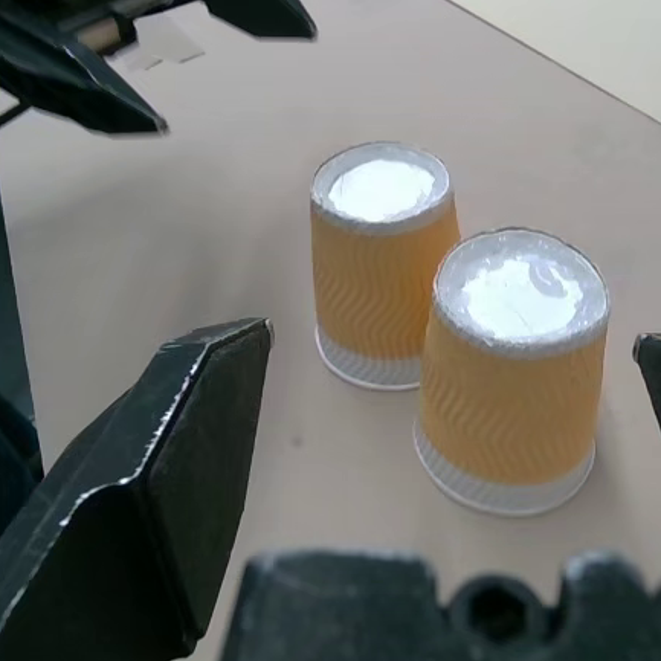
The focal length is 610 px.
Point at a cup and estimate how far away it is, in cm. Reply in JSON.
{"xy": [519, 315], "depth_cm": 18.3}
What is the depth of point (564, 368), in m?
0.18
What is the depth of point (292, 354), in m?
0.28
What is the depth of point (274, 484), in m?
0.23
